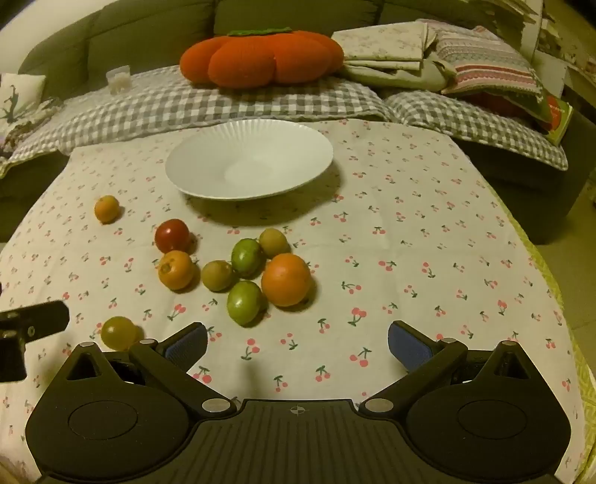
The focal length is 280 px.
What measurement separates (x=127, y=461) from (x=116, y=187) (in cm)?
42.4

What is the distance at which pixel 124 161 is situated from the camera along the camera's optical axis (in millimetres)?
402

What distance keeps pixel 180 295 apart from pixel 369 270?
17.3 centimetres

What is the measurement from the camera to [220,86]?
445mm

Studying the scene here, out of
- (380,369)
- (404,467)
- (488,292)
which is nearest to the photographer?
(404,467)

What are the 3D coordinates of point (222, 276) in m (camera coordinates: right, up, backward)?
(-0.064, -0.016, -0.224)

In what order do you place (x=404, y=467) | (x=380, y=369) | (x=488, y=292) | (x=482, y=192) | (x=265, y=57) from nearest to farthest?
(x=404, y=467) → (x=380, y=369) → (x=488, y=292) → (x=482, y=192) → (x=265, y=57)

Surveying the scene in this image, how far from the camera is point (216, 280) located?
0.731 feet

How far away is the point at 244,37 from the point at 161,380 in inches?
23.67

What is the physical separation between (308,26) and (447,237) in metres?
0.884

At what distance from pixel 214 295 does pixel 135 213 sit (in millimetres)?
181

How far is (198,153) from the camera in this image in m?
0.346

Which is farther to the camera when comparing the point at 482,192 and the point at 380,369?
the point at 482,192

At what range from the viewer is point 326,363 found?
19.2 cm

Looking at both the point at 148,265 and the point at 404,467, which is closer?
the point at 404,467

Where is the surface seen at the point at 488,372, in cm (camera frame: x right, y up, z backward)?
(5.4, -3.3, -6.1)

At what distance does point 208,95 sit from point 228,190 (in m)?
0.290

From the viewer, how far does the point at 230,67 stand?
404 mm

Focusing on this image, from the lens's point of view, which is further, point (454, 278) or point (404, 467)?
point (454, 278)

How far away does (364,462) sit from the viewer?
3.9 cm

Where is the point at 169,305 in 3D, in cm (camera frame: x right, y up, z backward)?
(-11.4, -4.2, -22.4)

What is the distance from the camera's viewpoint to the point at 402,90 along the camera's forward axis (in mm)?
559

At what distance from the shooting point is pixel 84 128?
1.415 feet
